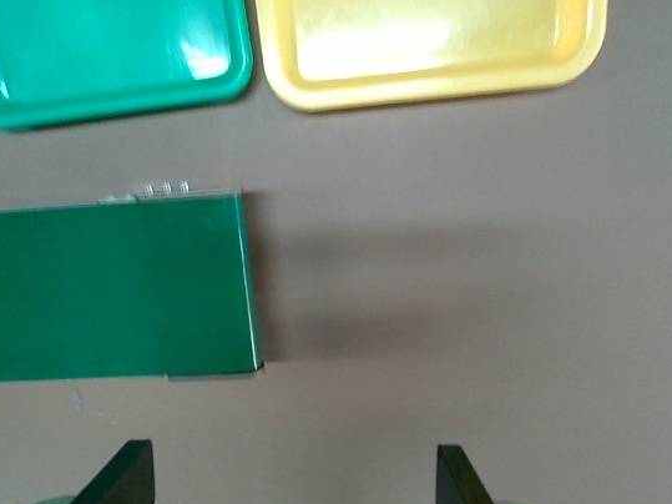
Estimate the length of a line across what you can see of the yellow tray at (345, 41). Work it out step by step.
Actual size ≈ 26.3 cm
Opposite edges: (262, 44), (600, 44)
Size in pixels = 600 − 262 = 338 px
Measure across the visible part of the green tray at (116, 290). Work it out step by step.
Actual size ≈ 14.5 cm
Opposite edges: (83, 206), (95, 375)
Size in pixels = √((95 − 83)² + (375 − 206)²) = 169 px
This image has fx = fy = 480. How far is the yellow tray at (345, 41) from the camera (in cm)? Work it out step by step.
Distance from the camera = focal length × actual size ÷ size in pixels = 480 × 26.3 ÷ 338 = 37.3 cm
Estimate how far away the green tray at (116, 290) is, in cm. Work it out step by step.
Distance from the camera = focal length × actual size ÷ size in pixels = 480 × 14.5 ÷ 169 = 41.2 cm
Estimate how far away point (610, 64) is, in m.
0.396
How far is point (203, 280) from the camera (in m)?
0.392
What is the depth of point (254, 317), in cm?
41.0
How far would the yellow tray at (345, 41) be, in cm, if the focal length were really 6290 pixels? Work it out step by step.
Distance from the camera = focal length × actual size ÷ size in pixels = 6290 × 26.3 ÷ 338 = 489.4 cm
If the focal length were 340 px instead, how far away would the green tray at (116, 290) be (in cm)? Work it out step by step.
Distance from the camera = focal length × actual size ÷ size in pixels = 340 × 14.5 ÷ 169 = 29.2 cm
